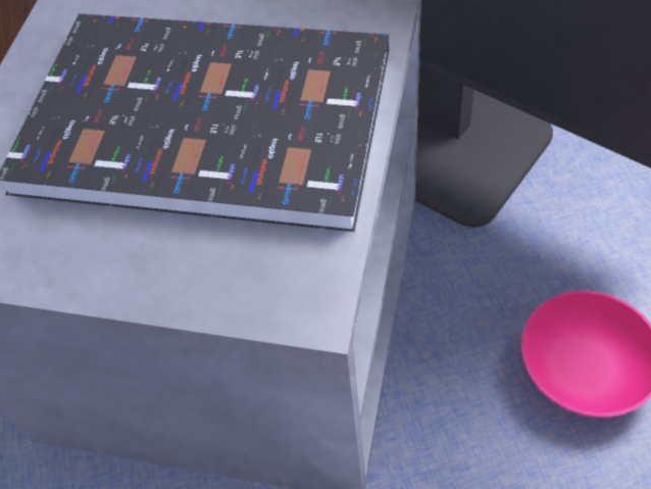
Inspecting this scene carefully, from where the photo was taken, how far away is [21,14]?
6.856 feet

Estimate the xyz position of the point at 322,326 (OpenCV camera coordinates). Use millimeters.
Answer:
(-1, 47, 476)

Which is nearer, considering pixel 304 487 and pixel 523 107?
pixel 304 487

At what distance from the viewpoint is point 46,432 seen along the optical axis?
71.1 centimetres

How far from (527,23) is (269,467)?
43.0 centimetres

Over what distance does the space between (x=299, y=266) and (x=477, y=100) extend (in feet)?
1.625

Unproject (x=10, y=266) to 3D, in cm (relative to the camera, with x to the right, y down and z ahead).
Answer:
(-19.7, 1.4, 51.5)

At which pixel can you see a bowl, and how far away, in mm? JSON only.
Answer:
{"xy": [590, 353], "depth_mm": 750}

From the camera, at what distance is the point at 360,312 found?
0.629 meters

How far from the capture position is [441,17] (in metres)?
0.763

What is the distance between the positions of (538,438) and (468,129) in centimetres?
35.1

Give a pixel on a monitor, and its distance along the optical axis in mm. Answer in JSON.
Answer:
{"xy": [535, 74], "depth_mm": 741}

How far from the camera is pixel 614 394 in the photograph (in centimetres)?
72.5

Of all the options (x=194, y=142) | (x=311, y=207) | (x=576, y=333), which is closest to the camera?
(x=311, y=207)

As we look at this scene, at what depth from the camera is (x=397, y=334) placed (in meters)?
0.779

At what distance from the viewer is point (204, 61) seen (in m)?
0.582

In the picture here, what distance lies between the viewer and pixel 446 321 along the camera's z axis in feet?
2.570

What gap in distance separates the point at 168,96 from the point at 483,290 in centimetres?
38.0

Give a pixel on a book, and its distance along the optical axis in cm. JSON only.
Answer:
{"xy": [205, 120], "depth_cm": 55.0}

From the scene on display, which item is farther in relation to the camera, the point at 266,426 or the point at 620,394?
the point at 620,394
